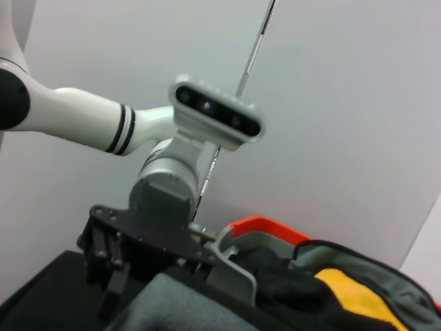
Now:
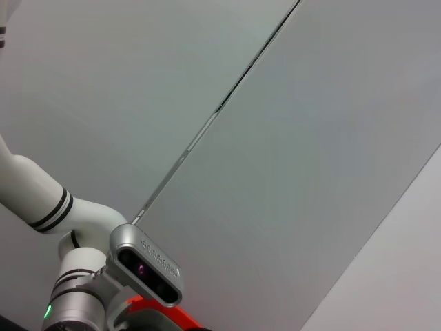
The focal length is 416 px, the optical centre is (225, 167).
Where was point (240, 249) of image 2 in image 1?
[336, 152]
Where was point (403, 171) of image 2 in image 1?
out of view
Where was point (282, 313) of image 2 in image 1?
[399, 209]
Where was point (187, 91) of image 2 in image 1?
out of view
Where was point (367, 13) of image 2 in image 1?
out of view
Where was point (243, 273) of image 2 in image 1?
[345, 177]
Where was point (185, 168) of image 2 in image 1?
[254, 82]
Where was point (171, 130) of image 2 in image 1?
[228, 45]
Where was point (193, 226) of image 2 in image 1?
[278, 141]
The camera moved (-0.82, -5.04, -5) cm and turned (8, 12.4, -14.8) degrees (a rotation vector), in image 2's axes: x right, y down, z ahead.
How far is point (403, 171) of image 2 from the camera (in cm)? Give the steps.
In image 1: out of view, so can't triangulate
Estimated depth ≈ 83.2 cm
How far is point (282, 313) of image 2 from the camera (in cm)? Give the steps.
In image 1: (399, 209)
Lens distortion: small
Without the rotation = (399, 209) rotated by (-8, -12.4, 14.8) degrees = (282, 295)
Parallax in y = 295 - 313 = -18 px
Pixels from centre = 295 - 167 = 128 px
Depth = (focal length × move down - pixels from centre × move ahead) / parallax = (416 × (-5.04) - 128 × (-5)) / (-18) = (-2096.64 - (-640)) / (-18) = -1456.64 / (-18) = 80.9 cm
